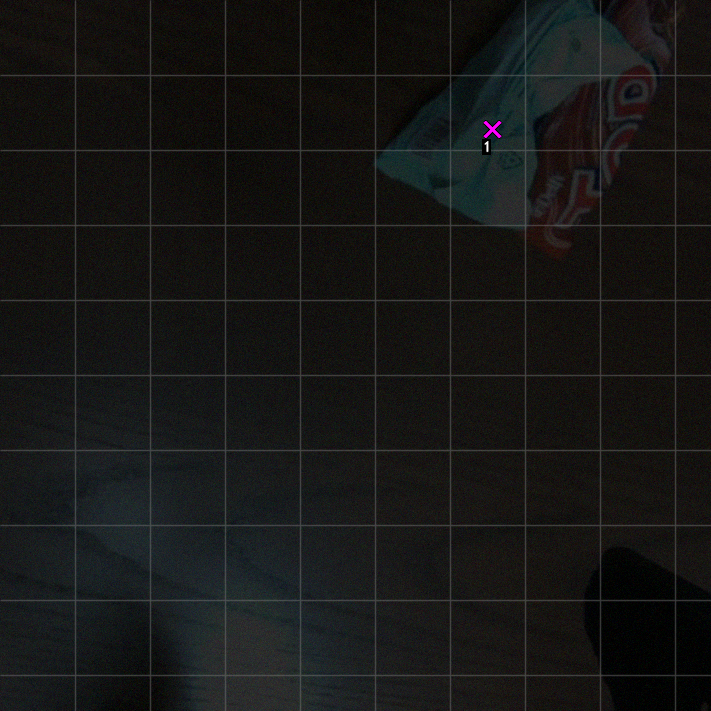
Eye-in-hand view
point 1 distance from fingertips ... 10.1 inches.
